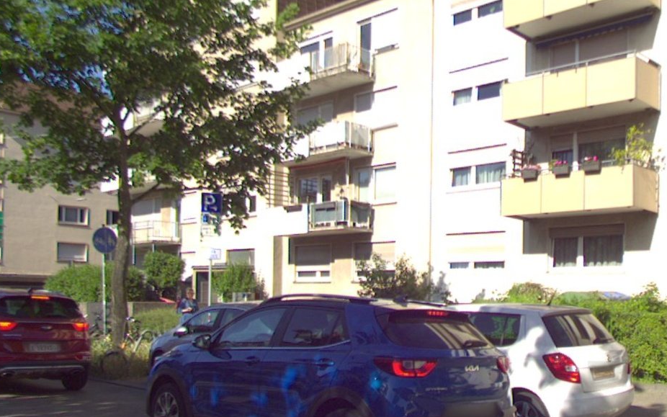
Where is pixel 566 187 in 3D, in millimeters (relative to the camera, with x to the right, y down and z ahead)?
(6307, -566, 18947)

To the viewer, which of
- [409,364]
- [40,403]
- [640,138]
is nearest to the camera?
[409,364]

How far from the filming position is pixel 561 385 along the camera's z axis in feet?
22.6

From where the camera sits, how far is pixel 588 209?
61.3 ft

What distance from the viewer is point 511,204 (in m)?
20.2

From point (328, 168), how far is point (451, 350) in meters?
23.6

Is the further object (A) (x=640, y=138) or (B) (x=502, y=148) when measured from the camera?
(B) (x=502, y=148)

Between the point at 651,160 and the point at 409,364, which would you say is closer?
the point at 409,364

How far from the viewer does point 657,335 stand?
10.9 meters

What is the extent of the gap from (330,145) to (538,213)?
8900mm

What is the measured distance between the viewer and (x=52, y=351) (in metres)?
11.3

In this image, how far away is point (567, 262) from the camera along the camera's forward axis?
20825 mm

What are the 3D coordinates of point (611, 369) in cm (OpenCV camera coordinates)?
(298, 166, 731)

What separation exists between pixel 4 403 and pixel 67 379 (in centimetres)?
147

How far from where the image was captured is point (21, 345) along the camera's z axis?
1108 cm

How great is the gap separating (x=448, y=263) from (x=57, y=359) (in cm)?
1493

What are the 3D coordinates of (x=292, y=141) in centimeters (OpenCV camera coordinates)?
(-95, -156, 1795)

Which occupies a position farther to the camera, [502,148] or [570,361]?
[502,148]

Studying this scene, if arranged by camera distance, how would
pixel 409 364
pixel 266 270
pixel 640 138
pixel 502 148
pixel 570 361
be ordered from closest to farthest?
pixel 409 364 → pixel 570 361 → pixel 640 138 → pixel 502 148 → pixel 266 270

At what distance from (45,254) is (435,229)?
40815mm

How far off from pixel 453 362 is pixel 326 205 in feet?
68.9

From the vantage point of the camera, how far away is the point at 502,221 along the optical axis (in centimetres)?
2223

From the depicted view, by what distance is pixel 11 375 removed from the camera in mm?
11048
